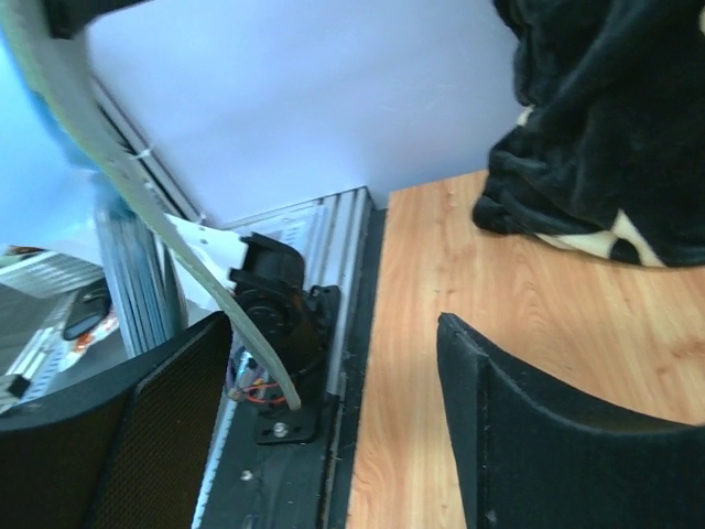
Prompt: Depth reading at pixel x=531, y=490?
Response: approx. 0.072m

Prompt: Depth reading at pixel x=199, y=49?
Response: approx. 0.610m

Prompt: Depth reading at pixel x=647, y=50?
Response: approx. 0.355m

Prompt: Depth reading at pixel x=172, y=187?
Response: approx. 0.748m

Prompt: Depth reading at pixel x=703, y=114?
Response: approx. 0.366m

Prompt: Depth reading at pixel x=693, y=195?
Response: approx. 0.404m

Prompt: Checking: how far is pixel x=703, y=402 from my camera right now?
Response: approx. 0.346m

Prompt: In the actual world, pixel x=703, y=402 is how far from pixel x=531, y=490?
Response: approx. 0.364m

